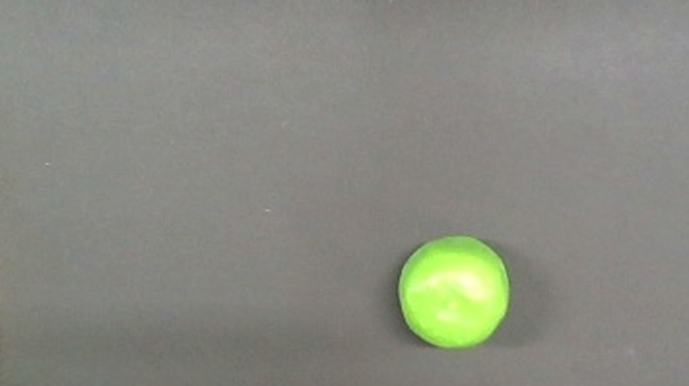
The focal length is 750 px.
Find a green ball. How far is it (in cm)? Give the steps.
Pixel: (455, 282)
Edges: (446, 237), (461, 346)
Size in the image = √((461 − 446)² + (346 − 237)²) = 110 px
Real size ≈ 7.5 cm
Distance = focal length × real size ÷ size in the image = 750 × 7.5 ÷ 110 = 51.1 cm
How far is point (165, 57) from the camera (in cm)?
53.2
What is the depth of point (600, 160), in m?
0.54
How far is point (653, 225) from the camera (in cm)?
55.2
